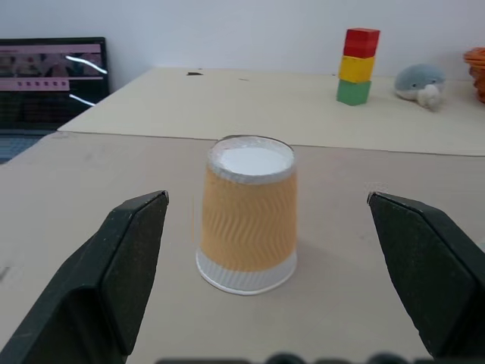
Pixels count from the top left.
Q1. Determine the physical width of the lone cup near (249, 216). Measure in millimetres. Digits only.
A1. 60

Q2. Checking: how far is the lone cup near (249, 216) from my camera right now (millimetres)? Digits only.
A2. 168

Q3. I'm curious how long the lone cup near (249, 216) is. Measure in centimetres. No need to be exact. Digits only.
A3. 10

